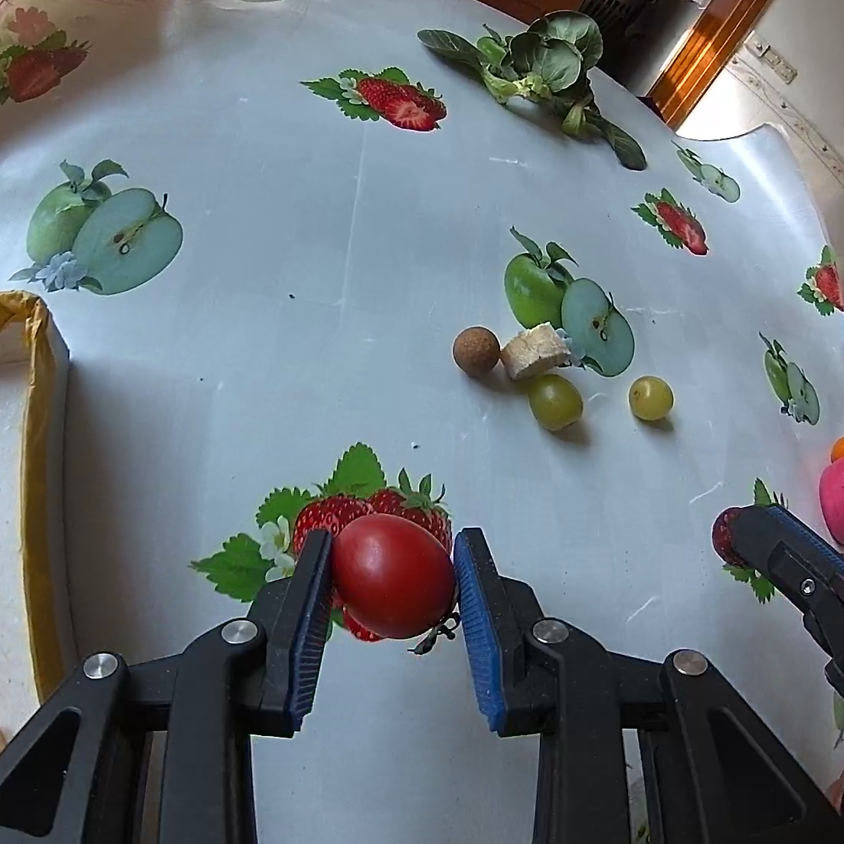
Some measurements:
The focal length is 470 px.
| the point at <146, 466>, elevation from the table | 0 centimetres |
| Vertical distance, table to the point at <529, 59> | 3 centimetres |
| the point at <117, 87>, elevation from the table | 2 centimetres |
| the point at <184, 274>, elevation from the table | 0 centimetres |
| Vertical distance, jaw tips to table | 5 centimetres |
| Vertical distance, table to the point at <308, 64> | 2 centimetres |
